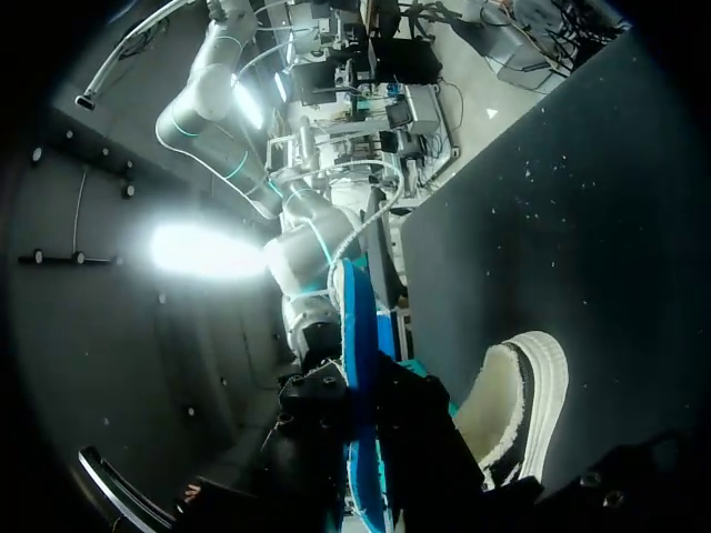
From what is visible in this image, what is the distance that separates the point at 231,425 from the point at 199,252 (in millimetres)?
2765

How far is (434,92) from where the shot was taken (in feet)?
4.86

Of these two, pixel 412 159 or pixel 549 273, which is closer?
pixel 549 273

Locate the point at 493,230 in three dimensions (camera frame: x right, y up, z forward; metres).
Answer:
(0.137, 0.048, 0.222)

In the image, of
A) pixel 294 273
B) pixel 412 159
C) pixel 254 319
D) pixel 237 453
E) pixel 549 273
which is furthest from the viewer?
pixel 254 319

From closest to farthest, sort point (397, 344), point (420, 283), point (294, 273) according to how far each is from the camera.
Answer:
point (294, 273)
point (420, 283)
point (397, 344)

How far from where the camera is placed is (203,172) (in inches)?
96.52

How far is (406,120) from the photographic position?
1.53 meters

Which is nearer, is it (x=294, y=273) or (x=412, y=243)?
(x=294, y=273)

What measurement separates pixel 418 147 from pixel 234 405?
175.68 inches

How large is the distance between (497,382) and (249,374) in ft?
14.80

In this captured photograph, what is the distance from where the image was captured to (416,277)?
0.58m

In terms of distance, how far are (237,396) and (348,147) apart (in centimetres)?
446.6

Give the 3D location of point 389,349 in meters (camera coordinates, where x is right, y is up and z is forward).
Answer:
(0.149, -0.479, 1.458)

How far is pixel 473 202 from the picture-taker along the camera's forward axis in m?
0.25

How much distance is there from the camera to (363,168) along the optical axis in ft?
11.90

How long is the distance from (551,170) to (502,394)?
0.17m

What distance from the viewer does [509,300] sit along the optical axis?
20.8cm

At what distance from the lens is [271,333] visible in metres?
4.74

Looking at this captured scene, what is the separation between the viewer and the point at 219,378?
281.4 cm

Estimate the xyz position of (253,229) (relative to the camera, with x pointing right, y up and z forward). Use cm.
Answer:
(-211.5, 86.3, 399.4)

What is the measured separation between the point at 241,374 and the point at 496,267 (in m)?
4.30

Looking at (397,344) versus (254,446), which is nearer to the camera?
(397,344)
